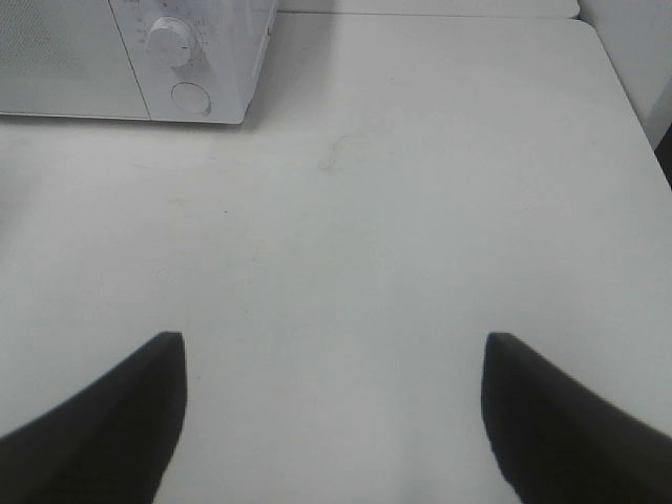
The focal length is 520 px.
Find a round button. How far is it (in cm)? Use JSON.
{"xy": [171, 39], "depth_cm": 43.1}
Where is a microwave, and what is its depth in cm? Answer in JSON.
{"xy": [154, 60], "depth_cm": 45.0}
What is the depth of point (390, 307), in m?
0.38
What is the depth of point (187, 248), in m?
0.43
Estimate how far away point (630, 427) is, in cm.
8.1
